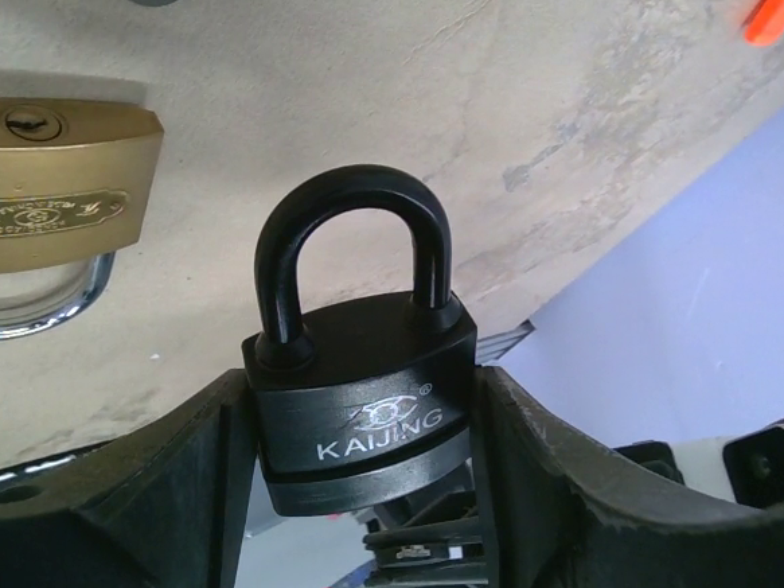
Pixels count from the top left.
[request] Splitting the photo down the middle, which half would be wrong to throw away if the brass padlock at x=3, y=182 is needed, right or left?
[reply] left
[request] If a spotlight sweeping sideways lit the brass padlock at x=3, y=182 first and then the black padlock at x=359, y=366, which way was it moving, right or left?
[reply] right
